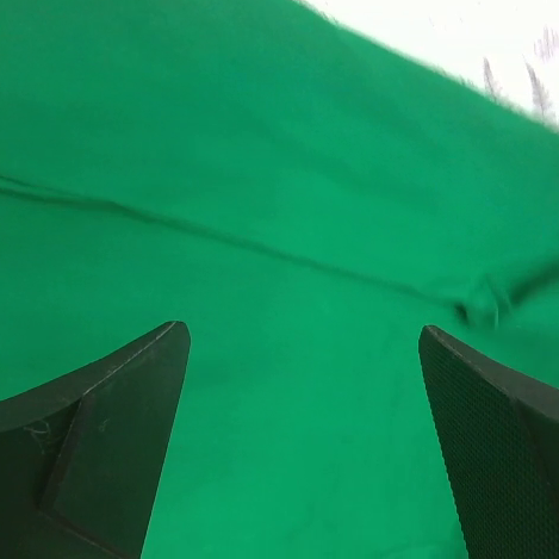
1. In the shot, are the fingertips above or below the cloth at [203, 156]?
Below.
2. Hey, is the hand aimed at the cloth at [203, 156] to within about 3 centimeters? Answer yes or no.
No.
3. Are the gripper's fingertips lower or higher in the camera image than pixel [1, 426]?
Higher.
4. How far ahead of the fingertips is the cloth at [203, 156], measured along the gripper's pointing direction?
10.0 centimeters.
